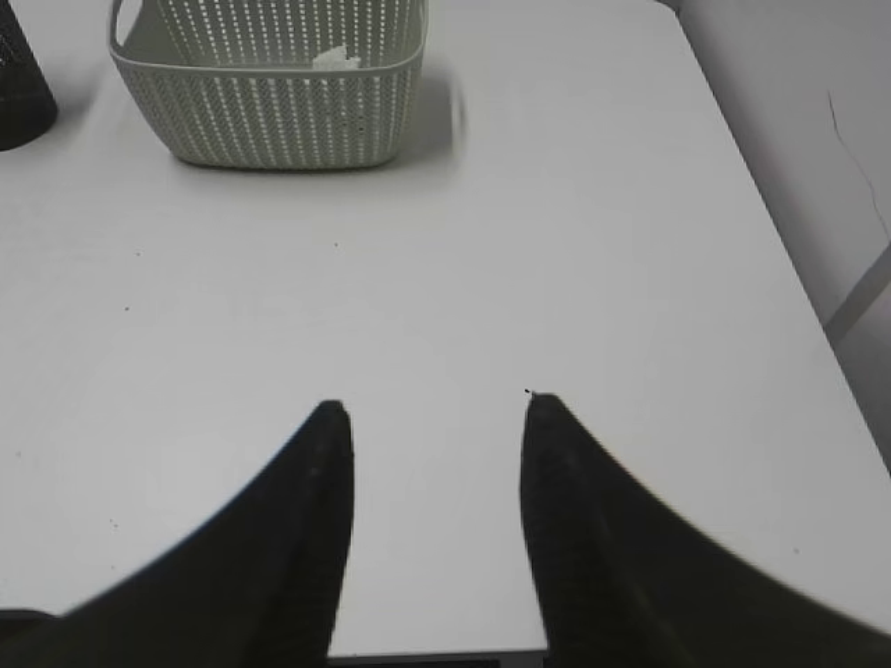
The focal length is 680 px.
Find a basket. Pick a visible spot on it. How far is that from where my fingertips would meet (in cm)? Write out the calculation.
Where the fingertips would meet: pixel (441, 452), depth ≈ 12.1 cm
Basket: pixel (217, 73), depth ≈ 41.5 cm
Forward = object depth − fingertip depth = 41.5 − 12.1 = 29.4 cm
Right of the fingertips ≈ -13.8 cm
Down from the fingertips ≈ -16.8 cm
Total distance = √(forward² + right² + down²) = √(29.4² + (-13.8)² + (-16.8)²) = 36.6 cm
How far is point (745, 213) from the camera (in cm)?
47.9
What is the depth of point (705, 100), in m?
0.561
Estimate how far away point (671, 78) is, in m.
0.579
